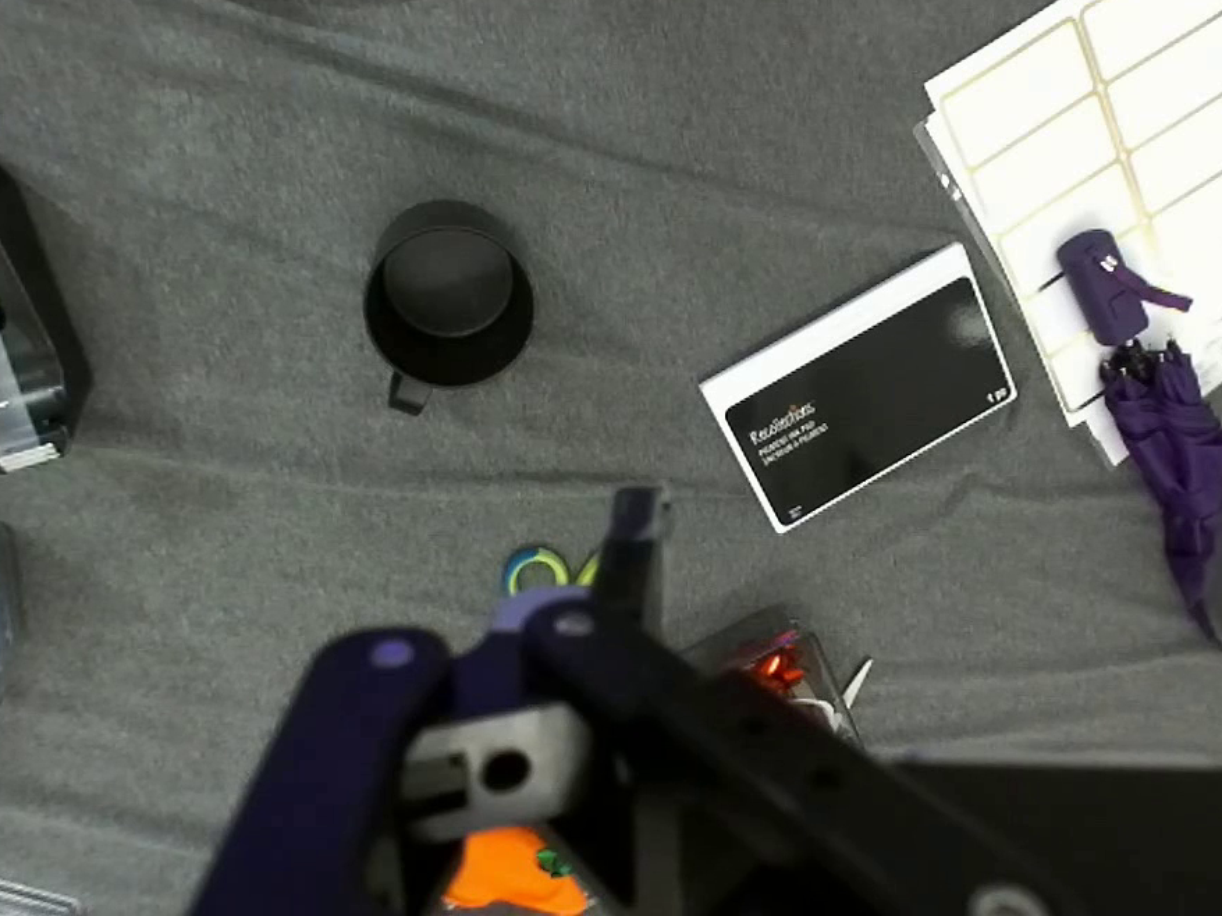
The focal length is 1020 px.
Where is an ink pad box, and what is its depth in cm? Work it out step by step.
Pixel: (866, 393)
Endpoints: (738, 460), (988, 320)
Span in the image = sqrt((988 - 738)**2 + (460 - 320)**2) = 287 px
Real span ~ 19.4 cm
Distance from the camera = focal length * real span / span in the image = 1020 * 19.4 / 287 = 68.9 cm
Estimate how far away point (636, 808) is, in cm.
9.7
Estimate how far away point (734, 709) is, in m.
0.093
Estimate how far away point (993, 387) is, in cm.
70.9
